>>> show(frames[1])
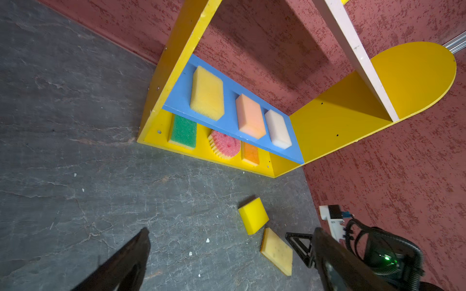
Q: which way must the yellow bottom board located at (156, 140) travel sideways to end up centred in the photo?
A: Right.
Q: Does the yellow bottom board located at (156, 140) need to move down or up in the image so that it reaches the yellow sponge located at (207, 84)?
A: Up.
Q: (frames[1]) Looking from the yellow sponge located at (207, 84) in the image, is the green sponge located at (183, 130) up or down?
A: Down.
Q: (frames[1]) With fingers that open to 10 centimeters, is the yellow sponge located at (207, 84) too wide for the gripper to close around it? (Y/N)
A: N.
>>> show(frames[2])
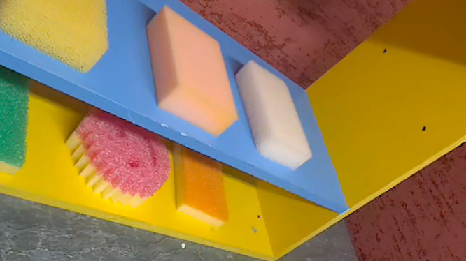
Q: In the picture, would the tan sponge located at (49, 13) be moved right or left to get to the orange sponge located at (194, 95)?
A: Right.
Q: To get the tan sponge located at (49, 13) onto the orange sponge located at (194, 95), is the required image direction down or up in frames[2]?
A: Down.
